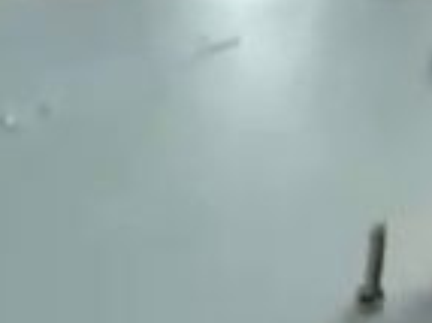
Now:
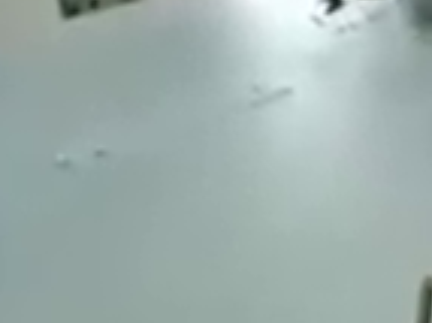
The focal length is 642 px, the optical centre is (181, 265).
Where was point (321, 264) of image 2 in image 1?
[270, 213]
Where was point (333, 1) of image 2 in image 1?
out of view
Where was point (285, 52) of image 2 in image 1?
[233, 2]
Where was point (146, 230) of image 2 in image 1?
[92, 187]
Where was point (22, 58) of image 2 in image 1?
out of view
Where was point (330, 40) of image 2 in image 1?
out of view
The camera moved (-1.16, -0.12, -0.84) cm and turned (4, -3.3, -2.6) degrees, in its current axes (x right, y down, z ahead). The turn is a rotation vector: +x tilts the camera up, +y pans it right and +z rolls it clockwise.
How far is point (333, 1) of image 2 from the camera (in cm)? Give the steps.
Same point in image 1: out of view, so can't triangulate
Depth by eye ≈ 89.7 cm
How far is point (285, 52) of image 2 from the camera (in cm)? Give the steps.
Same point in image 1: (233, 2)
Lens distortion: too large to triangulate
Depth by eye ≈ 87.2 cm
